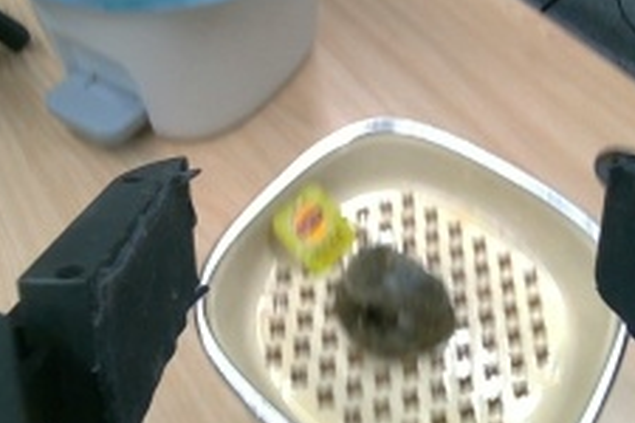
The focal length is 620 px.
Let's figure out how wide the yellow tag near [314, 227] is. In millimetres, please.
30 millimetres.
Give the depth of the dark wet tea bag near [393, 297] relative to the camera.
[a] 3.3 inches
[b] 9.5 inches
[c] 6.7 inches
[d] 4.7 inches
b
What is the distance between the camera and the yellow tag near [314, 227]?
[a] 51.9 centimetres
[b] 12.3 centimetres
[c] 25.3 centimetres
c
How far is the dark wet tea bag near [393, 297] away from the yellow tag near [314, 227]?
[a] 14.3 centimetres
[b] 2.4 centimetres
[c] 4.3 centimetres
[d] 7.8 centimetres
c
